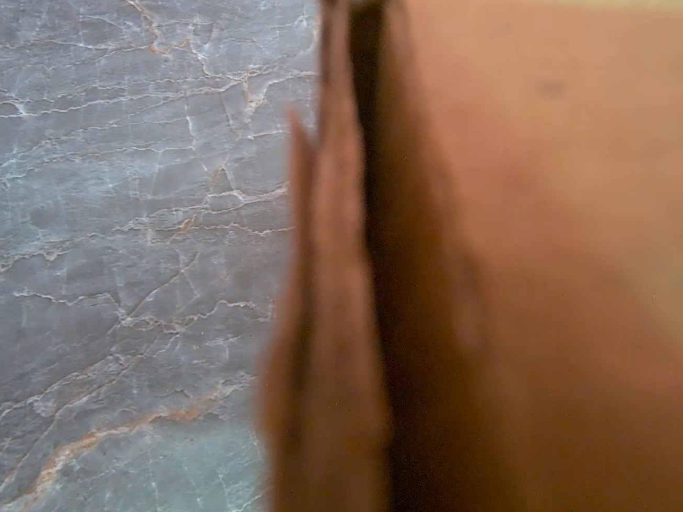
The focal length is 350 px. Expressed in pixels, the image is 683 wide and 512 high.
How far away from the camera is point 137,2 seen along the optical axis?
246 millimetres

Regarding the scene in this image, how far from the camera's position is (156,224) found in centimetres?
19.4

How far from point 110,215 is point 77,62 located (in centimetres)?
10.9

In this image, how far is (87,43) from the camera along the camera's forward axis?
23.5 centimetres

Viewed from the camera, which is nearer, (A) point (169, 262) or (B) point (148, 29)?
(A) point (169, 262)

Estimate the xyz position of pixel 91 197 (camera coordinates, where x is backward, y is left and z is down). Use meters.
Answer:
(-0.199, 0.138, -0.030)

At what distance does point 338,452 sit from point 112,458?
0.345 ft

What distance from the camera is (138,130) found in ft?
0.699

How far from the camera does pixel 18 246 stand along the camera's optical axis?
0.189 meters

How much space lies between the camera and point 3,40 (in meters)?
0.235

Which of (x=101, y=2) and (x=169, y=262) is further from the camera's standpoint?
(x=101, y=2)

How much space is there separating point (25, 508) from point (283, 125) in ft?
0.692

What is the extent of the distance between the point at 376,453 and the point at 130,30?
0.280m

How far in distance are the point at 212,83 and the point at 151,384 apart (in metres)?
0.168

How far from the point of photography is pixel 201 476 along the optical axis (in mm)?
155

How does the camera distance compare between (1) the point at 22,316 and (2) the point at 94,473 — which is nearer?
(2) the point at 94,473

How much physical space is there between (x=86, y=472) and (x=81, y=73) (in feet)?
0.704

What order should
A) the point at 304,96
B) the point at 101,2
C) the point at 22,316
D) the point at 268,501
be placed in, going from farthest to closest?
the point at 101,2 → the point at 304,96 → the point at 22,316 → the point at 268,501

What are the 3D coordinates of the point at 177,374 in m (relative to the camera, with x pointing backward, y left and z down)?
(-0.169, 0.078, 0.053)

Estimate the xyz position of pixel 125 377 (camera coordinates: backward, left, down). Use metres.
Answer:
(-0.168, 0.103, 0.054)

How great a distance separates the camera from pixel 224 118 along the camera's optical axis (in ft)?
0.708

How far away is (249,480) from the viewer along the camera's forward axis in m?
0.154

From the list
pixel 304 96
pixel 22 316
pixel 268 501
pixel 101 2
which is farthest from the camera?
pixel 101 2
